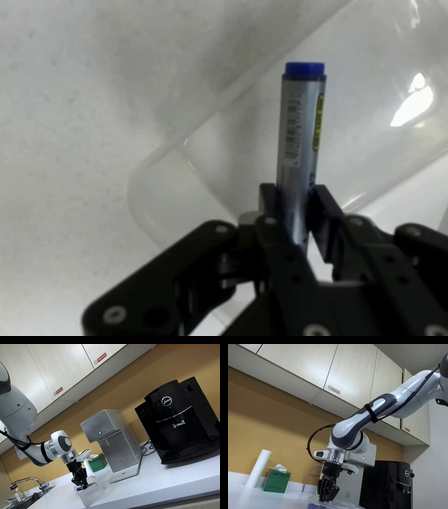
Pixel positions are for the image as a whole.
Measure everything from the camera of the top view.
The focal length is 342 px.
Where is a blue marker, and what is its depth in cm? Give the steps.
Pixel: (301, 131)
Endpoints: (278, 153), (317, 157)
Size in pixels = √((317 - 278)² + (157 - 153)²) = 39 px
True size ≈ 1.7 cm
Depth = focal length · true size / size in pixels = 342 · 1.7 / 39 = 14.9 cm
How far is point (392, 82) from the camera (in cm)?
18.8
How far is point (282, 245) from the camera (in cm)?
10.5
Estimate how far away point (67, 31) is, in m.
0.19
